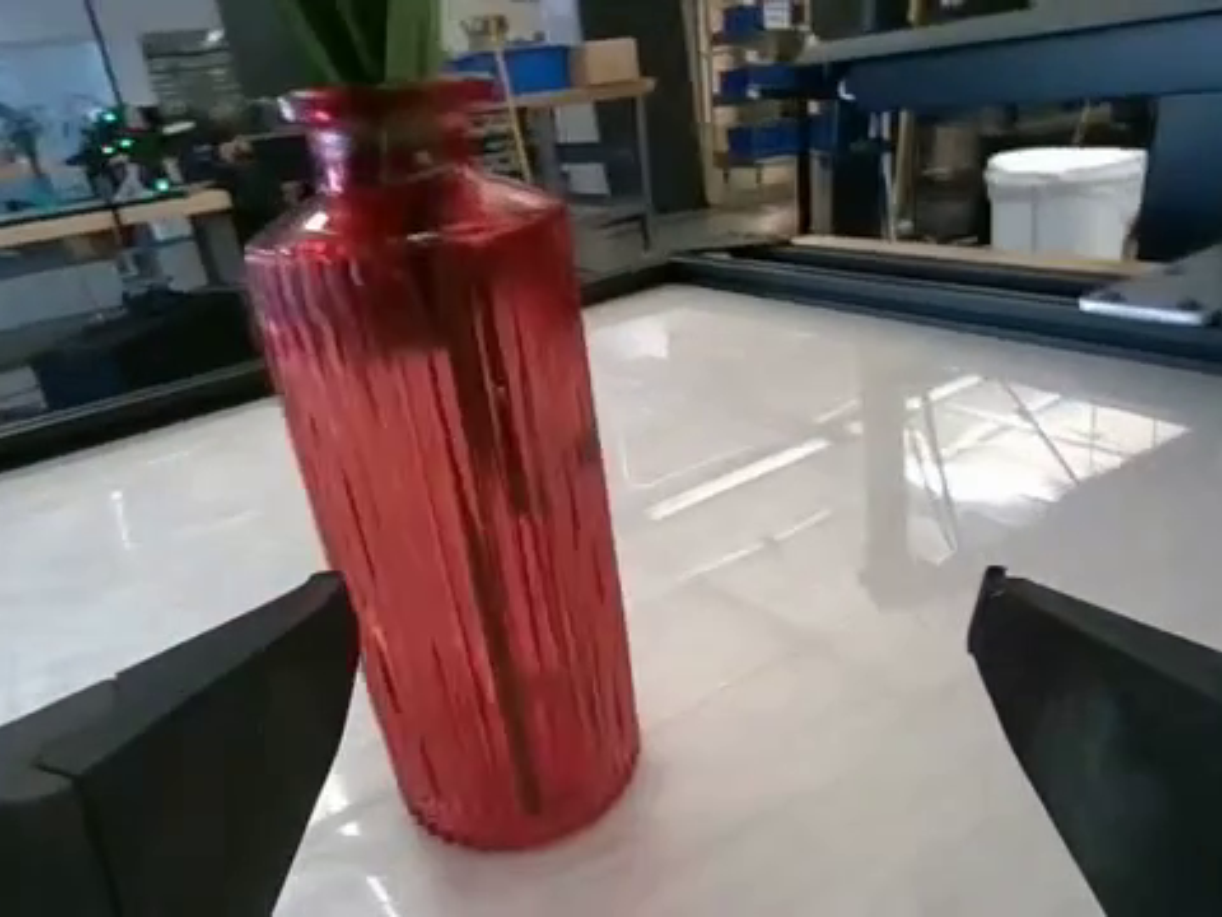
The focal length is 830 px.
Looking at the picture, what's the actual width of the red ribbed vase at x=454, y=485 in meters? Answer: Around 0.049 m
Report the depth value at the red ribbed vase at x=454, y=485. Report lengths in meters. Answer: Around 0.127 m
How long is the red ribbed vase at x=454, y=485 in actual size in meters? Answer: Around 0.131 m
